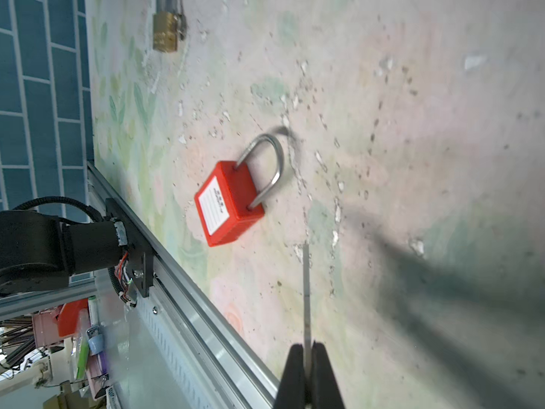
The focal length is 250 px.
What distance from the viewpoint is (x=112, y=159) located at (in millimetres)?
460

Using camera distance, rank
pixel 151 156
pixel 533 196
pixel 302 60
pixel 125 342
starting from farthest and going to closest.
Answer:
pixel 125 342 > pixel 151 156 > pixel 302 60 > pixel 533 196

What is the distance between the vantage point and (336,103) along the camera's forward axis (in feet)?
0.388

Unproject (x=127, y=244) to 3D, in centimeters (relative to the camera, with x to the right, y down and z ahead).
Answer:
(-19.9, 5.4, 38.7)

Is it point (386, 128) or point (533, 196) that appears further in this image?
point (386, 128)

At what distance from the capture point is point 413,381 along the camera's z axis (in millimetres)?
99

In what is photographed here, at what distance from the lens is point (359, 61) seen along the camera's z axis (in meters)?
0.108

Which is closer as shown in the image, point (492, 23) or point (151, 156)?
point (492, 23)

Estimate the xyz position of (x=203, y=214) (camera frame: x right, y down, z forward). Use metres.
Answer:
(-0.046, 0.007, 0.187)

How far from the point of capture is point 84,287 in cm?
67.8

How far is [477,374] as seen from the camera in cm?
8.1

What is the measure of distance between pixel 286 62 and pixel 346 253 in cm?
10.1

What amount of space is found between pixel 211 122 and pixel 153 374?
35.9 centimetres

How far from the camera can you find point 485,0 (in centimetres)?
7.3

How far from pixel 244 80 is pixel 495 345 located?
179 millimetres

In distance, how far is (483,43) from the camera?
0.244ft

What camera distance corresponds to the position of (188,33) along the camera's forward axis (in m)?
0.222

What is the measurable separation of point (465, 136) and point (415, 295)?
0.195 ft

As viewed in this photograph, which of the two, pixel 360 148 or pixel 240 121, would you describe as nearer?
pixel 360 148

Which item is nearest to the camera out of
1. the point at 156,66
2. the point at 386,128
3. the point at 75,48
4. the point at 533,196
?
the point at 533,196

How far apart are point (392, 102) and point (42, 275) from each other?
397mm

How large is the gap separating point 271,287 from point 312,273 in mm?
39

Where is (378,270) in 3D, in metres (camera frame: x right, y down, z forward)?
(0.048, 0.028, 0.108)
